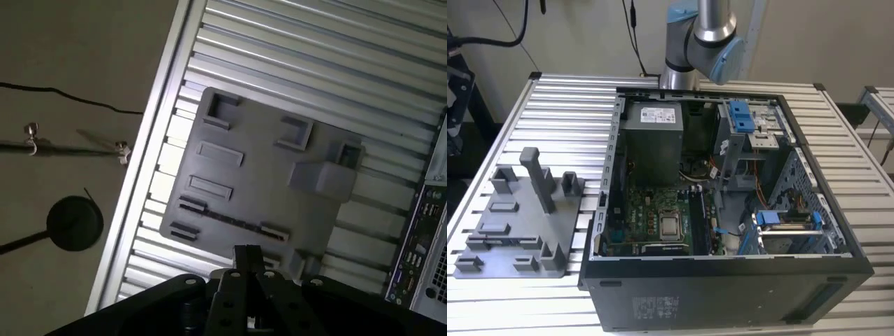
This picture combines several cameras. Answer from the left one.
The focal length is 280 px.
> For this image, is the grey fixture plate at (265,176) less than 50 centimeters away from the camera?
yes
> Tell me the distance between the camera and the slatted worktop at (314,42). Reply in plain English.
The depth of the slatted worktop at (314,42) is 36.2 centimeters.
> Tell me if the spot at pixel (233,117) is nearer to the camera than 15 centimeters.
no
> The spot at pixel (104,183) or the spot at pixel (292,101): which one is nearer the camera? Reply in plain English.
When the spot at pixel (104,183) and the spot at pixel (292,101) are compared by distance to the camera, the closer is the spot at pixel (292,101).
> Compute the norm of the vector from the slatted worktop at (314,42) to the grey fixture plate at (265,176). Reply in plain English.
The 3D distance between the slatted worktop at (314,42) and the grey fixture plate at (265,176) comes to 18.8 centimeters.
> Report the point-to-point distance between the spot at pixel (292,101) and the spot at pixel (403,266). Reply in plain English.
Going straight from the spot at pixel (292,101) to the spot at pixel (403,266) covers 25.1 centimeters.
